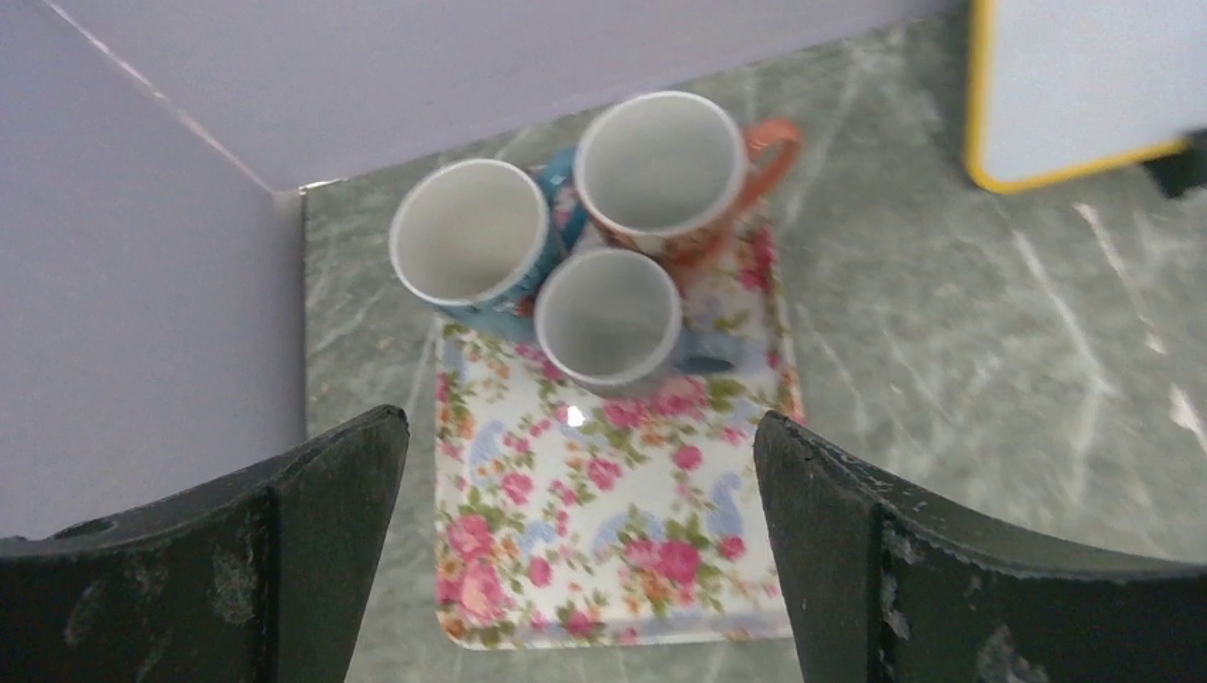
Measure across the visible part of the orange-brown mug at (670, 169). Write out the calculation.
Actual span ≈ 8.5 cm
Edge pixels: (611, 242), (721, 108)
Apparent span = √((721 - 611)² + (242 - 108)²) = 173 px
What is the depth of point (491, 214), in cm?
33.8
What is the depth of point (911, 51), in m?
0.403
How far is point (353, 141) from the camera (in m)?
0.457
